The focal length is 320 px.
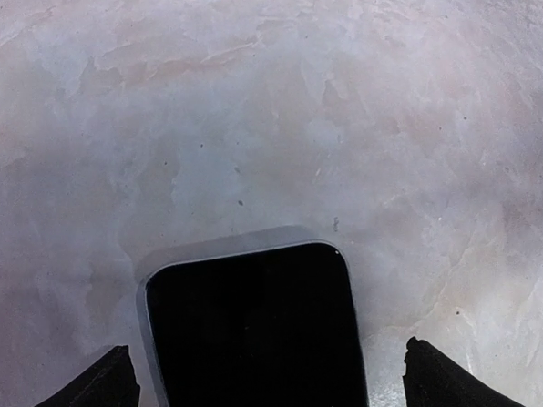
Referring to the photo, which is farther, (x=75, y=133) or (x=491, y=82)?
(x=491, y=82)

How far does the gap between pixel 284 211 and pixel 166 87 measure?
71mm

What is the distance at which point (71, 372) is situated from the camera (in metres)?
0.096

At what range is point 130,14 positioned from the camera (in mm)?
131

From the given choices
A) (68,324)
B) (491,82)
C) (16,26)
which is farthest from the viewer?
(491,82)

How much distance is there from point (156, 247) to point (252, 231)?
0.118 feet

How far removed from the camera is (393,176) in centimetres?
13.0

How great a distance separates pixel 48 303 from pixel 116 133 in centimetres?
7.4

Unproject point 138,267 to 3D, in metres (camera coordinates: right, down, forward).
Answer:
(-0.049, 0.023, 0.109)

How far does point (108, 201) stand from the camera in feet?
0.368

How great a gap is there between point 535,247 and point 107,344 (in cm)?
21.3

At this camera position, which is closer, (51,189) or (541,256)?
(51,189)

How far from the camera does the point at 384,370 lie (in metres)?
0.113

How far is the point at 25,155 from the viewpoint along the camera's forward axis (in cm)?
11.0

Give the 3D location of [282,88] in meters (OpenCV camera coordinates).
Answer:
(0.005, -0.049, 0.132)

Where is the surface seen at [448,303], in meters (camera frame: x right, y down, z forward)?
(0.078, 0.044, 0.122)

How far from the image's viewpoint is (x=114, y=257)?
0.108 m

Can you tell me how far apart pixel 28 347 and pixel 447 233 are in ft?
0.609

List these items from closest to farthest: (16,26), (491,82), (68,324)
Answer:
(68,324), (16,26), (491,82)

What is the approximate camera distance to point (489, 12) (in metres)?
0.174

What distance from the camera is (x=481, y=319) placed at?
0.123 metres

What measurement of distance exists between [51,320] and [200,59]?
12.5 centimetres

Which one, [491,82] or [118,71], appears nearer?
[118,71]
